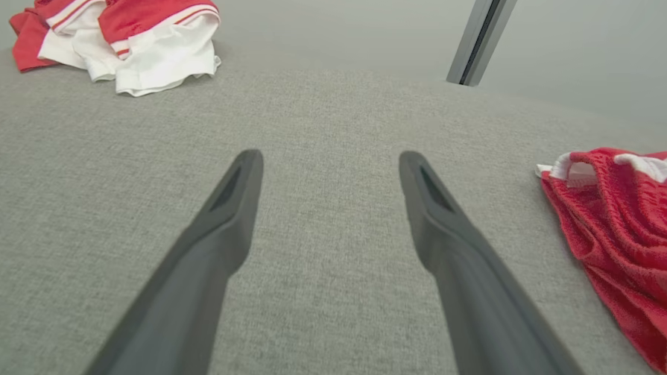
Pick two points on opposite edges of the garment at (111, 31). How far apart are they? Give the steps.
Real size ≈ 18.3 cm
Endpoints: (15, 60), (211, 2)
Apparent size = sqrt((211 - 15)^2 + (60 - 2)^2) = 204 px
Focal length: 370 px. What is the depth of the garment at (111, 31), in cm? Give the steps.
Depth = focal length * real size / apparent size = 370 * 18.3 / 204 = 33.2 cm
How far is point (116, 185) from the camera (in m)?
0.216
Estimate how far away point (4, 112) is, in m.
0.261
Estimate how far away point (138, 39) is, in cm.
33.0
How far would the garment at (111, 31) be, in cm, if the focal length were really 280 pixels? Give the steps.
Depth = focal length * real size / apparent size = 280 * 18.3 / 204 = 25.1 cm
